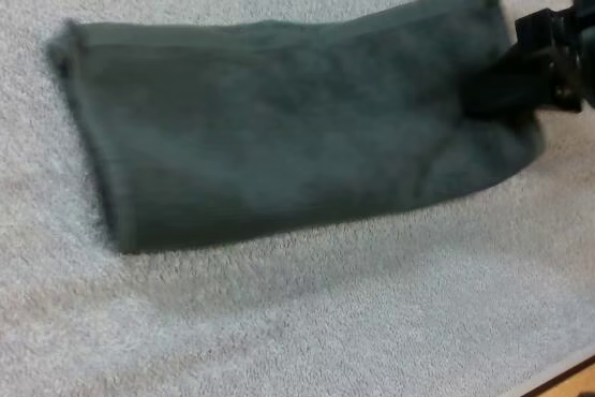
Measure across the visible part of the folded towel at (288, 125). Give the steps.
True size ~ 27.9 cm
Opposite edges: (80, 138), (513, 112)
Size in the image = sqrt((513 - 80)**2 + (138 - 112)**2) = 434 px
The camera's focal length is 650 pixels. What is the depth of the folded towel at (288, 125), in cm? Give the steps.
Distance from the camera = focal length * true size / size in the image = 650 * 27.9 / 434 = 41.8 cm
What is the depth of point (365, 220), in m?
0.410
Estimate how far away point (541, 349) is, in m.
0.454
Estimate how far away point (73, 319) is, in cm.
30.8
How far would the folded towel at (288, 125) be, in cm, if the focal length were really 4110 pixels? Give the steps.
Distance from the camera = focal length * true size / size in the image = 4110 * 27.9 / 434 = 264.2 cm
